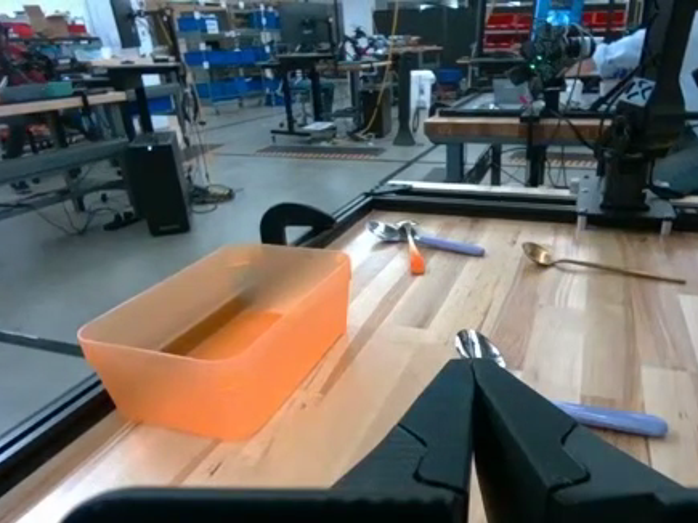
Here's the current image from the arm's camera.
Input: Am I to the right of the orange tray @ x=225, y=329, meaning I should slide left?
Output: yes
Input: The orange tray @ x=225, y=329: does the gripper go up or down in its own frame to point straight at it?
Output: down
